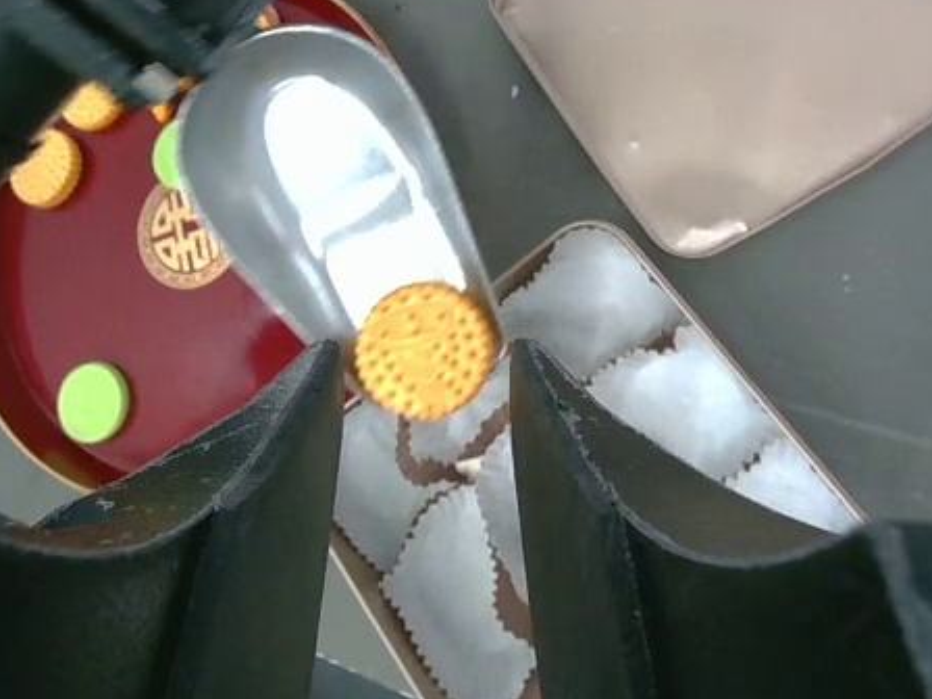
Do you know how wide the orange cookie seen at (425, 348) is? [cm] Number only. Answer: 4.4
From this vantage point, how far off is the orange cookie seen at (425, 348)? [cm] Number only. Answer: 27.5
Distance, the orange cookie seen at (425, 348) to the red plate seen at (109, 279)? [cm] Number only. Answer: 27.4
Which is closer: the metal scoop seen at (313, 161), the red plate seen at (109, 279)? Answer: metal scoop
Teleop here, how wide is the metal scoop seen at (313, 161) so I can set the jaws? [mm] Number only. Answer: 77
